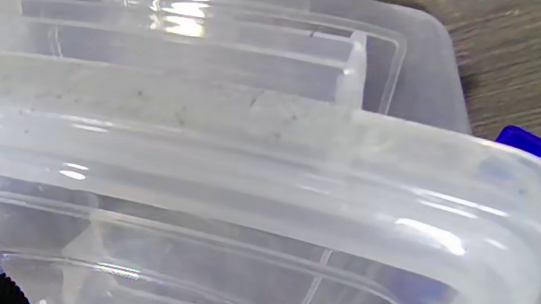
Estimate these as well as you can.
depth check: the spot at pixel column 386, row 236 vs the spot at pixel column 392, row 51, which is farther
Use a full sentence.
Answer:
Checking the spot at pixel column 386, row 236 against the spot at pixel column 392, row 51, the farther from the camera turns out to be the spot at pixel column 392, row 51.
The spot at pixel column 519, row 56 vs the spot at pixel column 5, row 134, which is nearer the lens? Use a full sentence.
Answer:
Measured from the camera, the closer of the spot at pixel column 519, row 56 and the spot at pixel column 5, row 134 is the spot at pixel column 5, row 134.
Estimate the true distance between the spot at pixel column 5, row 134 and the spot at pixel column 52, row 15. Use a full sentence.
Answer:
The segment joining the spot at pixel column 5, row 134 and the spot at pixel column 52, row 15 has a length of 6.3 cm.
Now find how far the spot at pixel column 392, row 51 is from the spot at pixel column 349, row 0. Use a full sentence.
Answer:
The segment joining the spot at pixel column 349, row 0 and the spot at pixel column 392, row 51 has a length of 1.5 cm.
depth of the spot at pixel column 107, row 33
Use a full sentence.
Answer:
The photo places the spot at pixel column 107, row 33 at a depth of 11.5 cm.
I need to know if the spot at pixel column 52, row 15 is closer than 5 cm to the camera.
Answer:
Nope
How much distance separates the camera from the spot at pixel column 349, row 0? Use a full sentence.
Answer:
The spot at pixel column 349, row 0 lies at roughly 12.2 cm from the camera.
